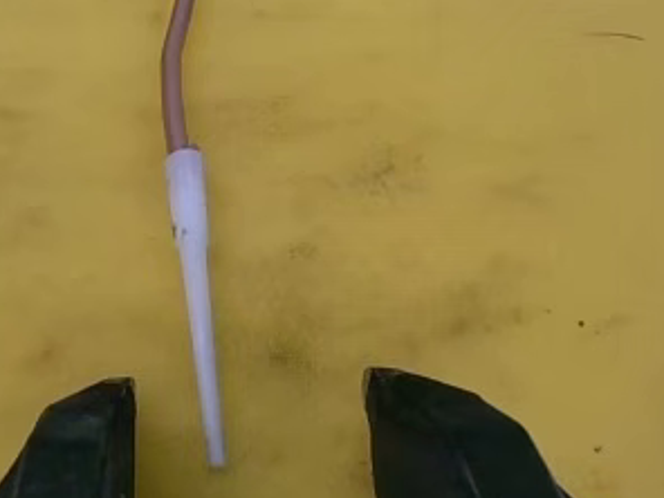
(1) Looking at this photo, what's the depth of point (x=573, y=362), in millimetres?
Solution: 116 millimetres
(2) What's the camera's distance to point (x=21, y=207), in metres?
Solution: 0.12 metres
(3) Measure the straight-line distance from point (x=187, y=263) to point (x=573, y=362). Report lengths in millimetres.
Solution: 50 millimetres
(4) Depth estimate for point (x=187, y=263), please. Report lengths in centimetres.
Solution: 11 centimetres
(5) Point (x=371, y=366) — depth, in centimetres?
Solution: 11 centimetres
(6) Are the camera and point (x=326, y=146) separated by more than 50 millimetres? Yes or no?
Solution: yes
